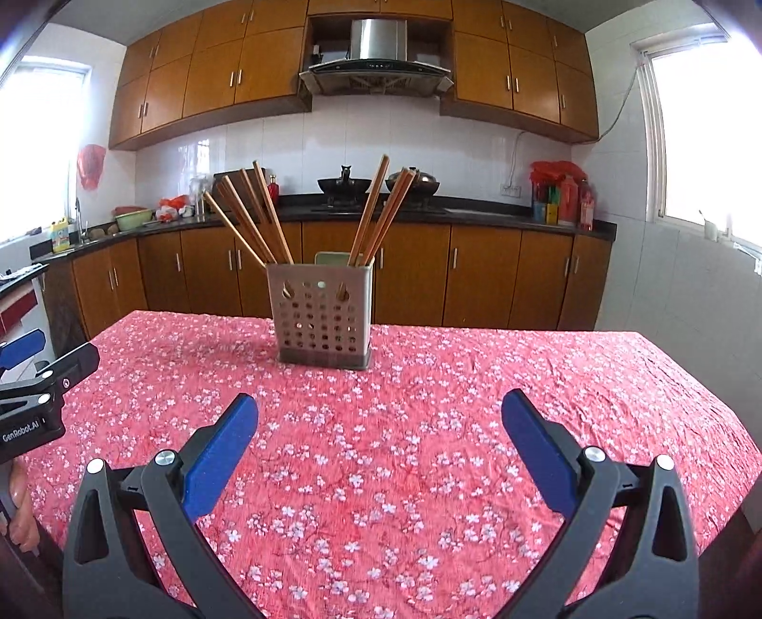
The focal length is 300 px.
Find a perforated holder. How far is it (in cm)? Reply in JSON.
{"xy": [321, 304], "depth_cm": 36.3}
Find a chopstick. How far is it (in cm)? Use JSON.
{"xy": [369, 209], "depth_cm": 30.0}
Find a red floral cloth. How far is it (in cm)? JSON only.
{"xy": [382, 493], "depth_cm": 21.6}
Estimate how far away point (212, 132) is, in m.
1.668
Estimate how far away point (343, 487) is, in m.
0.220
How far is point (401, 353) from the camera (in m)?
0.446
